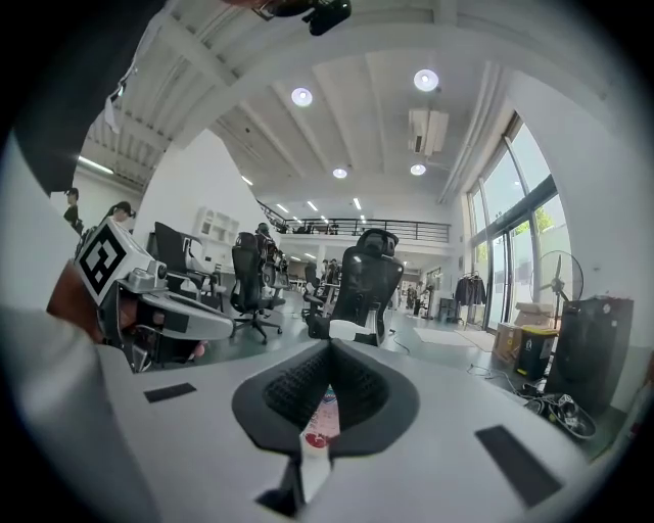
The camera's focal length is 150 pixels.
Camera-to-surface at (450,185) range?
4.54 metres
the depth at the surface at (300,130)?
4.45 metres
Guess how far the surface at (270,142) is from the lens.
4.98 metres
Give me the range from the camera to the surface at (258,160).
5.95 metres
